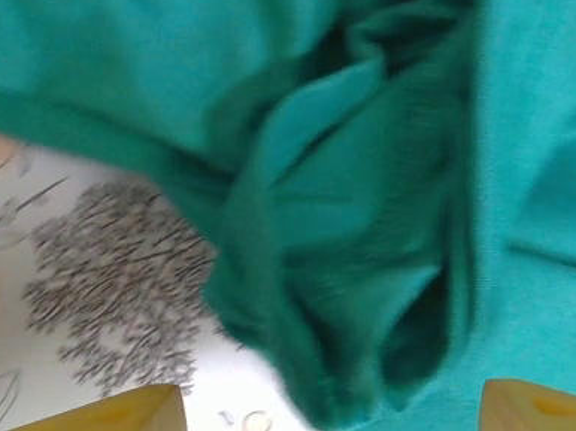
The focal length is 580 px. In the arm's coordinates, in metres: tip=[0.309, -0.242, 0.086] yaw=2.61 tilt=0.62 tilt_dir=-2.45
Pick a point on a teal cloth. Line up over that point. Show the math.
Teal cloth: pixel (415, 67)
Going straight down, the gripper lands at: (273, 349)
Error right in the picture ≈ 0.030 m
Error up in the picture ≈ 0.071 m
Picture right, in the arm's axes = (cos(yaw), sin(yaw)) = (cos(2.61), sin(2.61)) = (-0.862, 0.507)
Picture up, in the arm's axes = (-sin(yaw), cos(yaw)) = (-0.507, -0.862)
Move = error right × picture right + error up × picture up = 0.030 × (-0.862, 0.507) + 0.071 × (-0.507, -0.862) = (-0.062, -0.046) m
Goal = tip + move = (0.309, -0.242) + (-0.062, -0.046) = (0.247, -0.288) m
Distance to move = √((-0.062)² + (-0.046)²) = 0.077 m
Lined up before the move (within 0.02 m)? 0.077 ≥ 0.02, so no
